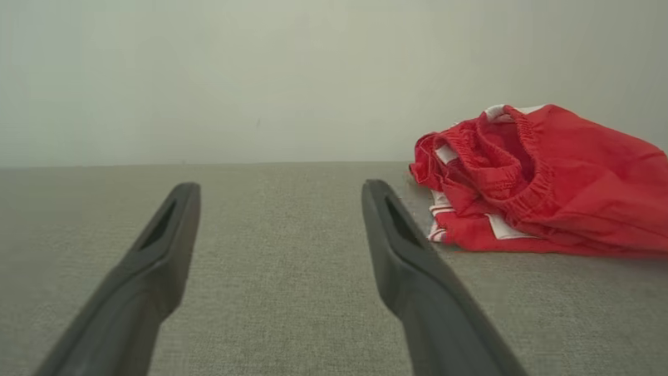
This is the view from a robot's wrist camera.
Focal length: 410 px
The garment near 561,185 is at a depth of 319 millimetres.
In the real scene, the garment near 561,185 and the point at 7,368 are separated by 383 millimetres, point to point.
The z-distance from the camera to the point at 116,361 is 61 millimetres.
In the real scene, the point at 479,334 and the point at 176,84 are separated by 590 millimetres, point to point.
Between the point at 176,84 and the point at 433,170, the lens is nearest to the point at 433,170.
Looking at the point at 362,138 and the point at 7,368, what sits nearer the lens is the point at 7,368.
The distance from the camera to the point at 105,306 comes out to 68 millimetres.
